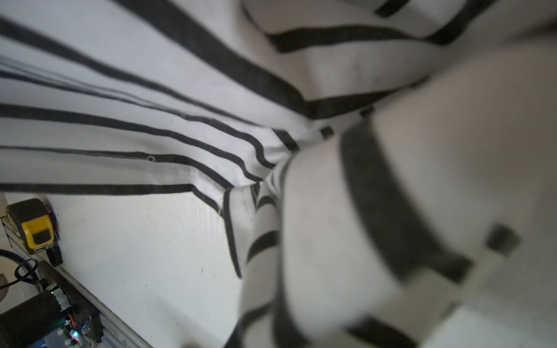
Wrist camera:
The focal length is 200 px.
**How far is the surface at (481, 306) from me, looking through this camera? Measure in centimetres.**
8.7 centimetres

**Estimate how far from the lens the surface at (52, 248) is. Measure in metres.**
0.345 metres

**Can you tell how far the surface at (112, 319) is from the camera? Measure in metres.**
0.299 metres

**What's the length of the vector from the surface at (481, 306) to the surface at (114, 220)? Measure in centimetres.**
30.7 centimetres

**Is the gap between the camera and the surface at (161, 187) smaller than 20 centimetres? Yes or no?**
Yes

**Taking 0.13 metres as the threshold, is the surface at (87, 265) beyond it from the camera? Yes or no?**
Yes

